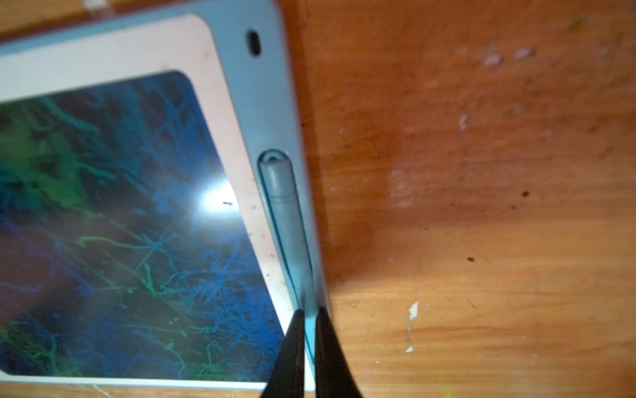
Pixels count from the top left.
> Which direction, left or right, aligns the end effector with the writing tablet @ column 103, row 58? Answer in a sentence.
I'd say left.
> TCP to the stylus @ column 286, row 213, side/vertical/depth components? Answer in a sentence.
You'd move 10 mm to the left, 49 mm up and 2 mm forward.
